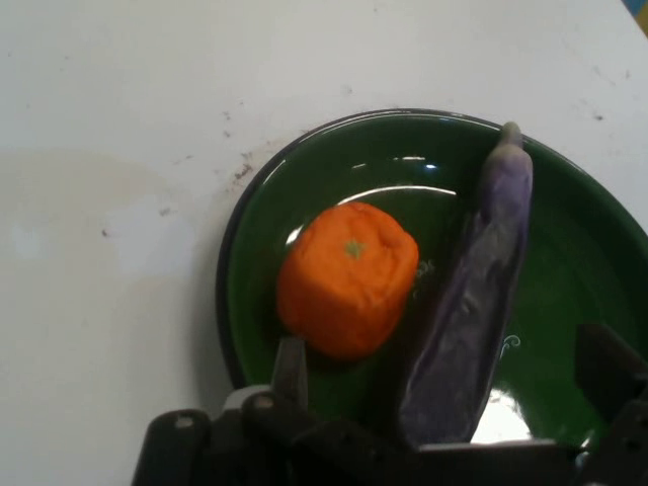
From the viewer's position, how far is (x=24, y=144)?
31.6 centimetres

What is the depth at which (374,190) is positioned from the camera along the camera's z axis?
340 millimetres

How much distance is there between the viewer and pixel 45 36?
35.8 centimetres

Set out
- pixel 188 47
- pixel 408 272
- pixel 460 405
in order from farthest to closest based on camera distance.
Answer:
pixel 188 47, pixel 408 272, pixel 460 405

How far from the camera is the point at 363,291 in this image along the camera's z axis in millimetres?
251

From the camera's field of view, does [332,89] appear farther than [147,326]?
Yes

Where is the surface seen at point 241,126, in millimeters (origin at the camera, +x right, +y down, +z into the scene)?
(-48, -67, 351)

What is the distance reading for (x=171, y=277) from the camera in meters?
0.292

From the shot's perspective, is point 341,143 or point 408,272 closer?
point 408,272

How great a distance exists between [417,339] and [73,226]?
0.171 meters

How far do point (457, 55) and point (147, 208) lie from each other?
239mm

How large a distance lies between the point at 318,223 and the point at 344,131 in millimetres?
80

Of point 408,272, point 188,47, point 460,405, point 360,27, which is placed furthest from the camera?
point 360,27

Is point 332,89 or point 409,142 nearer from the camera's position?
point 409,142

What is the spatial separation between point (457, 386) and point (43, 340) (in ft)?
0.574

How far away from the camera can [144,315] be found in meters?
0.279

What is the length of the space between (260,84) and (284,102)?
1.9 centimetres

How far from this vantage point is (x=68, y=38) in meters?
0.361

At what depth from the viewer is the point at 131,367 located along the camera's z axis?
266 millimetres

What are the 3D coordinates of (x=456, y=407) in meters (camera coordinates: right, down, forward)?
(0.051, 0.065, 0.241)

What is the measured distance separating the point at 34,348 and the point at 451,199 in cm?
22.4

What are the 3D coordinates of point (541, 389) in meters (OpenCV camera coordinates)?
(0.104, 0.071, 0.297)

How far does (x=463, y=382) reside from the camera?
247 millimetres
